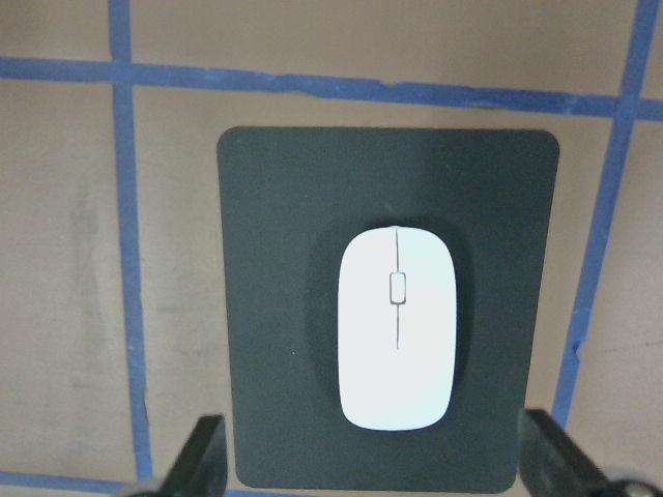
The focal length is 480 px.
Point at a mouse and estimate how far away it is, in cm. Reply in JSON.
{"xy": [397, 276], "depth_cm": 22.7}
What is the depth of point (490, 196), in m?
0.24
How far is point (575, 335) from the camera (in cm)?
25.6
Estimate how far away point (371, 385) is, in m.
0.24
